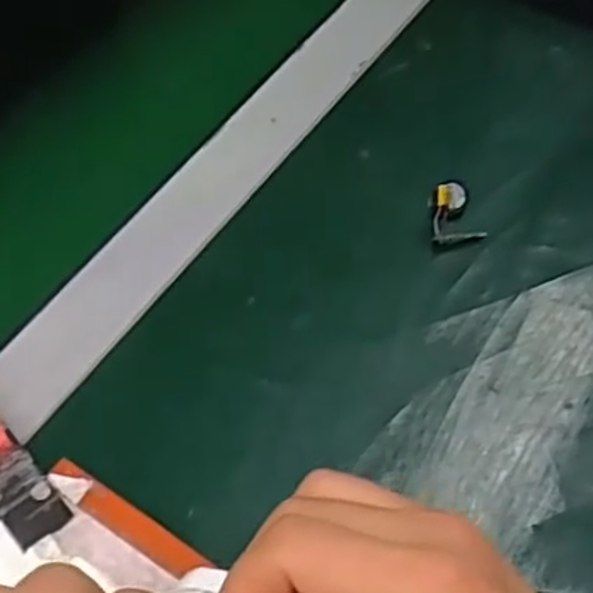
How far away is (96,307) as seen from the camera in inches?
16.30

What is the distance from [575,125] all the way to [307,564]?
0.319 m

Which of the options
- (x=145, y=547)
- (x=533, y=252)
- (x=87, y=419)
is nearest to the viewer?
(x=145, y=547)

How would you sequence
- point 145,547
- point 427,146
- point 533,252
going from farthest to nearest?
1. point 427,146
2. point 533,252
3. point 145,547

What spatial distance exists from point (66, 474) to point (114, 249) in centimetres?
12.3

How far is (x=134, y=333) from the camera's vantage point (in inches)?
15.96

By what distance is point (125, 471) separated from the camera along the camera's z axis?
361 mm

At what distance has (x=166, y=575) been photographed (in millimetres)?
328

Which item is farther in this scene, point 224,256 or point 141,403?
point 224,256

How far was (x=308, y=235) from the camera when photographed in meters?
0.432

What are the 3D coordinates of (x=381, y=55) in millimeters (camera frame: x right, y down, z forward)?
(48, -134, 506)

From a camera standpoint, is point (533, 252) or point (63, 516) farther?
point (533, 252)

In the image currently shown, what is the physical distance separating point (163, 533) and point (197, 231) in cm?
15.9

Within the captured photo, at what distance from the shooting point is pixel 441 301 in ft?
1.326

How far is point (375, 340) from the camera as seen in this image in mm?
396

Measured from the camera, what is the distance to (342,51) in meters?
0.507

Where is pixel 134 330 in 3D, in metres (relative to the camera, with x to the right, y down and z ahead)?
(-0.074, 0.016, 0.407)

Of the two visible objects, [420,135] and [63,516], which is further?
[420,135]

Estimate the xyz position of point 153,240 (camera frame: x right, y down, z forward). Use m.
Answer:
(-0.069, -0.026, 0.435)

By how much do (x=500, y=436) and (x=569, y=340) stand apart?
0.186 feet

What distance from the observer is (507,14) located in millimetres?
518

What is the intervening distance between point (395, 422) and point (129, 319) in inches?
5.23

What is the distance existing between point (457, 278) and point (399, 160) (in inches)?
3.21
